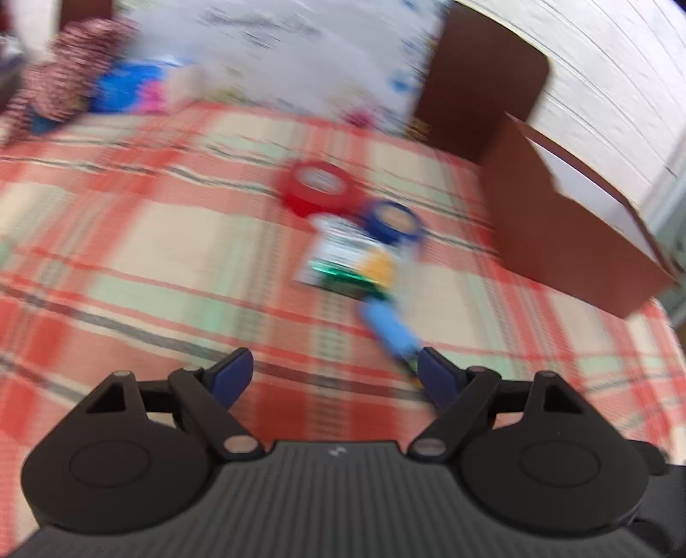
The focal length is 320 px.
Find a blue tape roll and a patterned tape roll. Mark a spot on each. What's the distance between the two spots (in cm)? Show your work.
Blue tape roll: at (389, 221), depth ≈ 26.1 cm
Patterned tape roll: at (311, 186), depth ≈ 26.4 cm
Gap in the image plane ≈ 7.2 cm
Depth gap = 26.4 - 26.1 = 0.3 cm
Straight-line distance = √(gap in the image plane² + depth gap²) = √(7.2² + 0.3²) = 7.2 cm
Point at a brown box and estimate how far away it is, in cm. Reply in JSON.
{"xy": [565, 227], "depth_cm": 23.9}
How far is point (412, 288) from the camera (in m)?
0.240
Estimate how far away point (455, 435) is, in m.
0.062
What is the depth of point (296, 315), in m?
0.195
